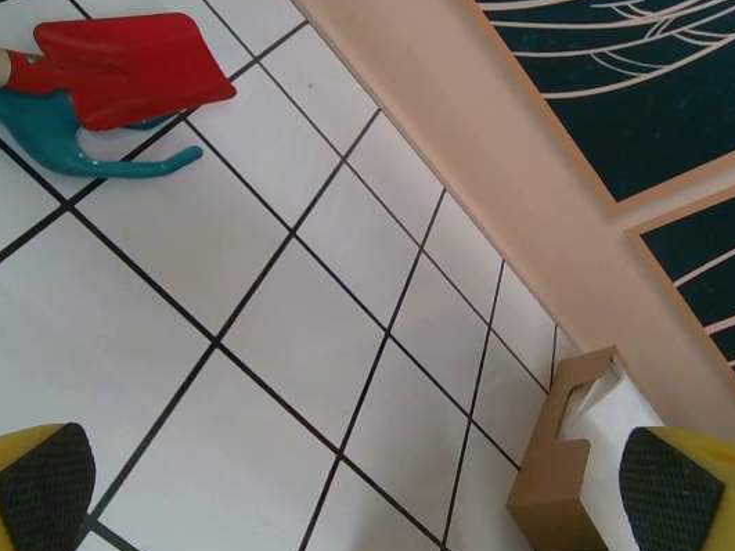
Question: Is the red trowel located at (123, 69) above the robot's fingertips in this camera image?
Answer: yes

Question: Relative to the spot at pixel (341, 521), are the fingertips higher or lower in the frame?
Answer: higher

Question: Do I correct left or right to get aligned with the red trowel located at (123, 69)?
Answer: left

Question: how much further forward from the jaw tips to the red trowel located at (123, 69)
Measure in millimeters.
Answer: approx. 231 millimeters

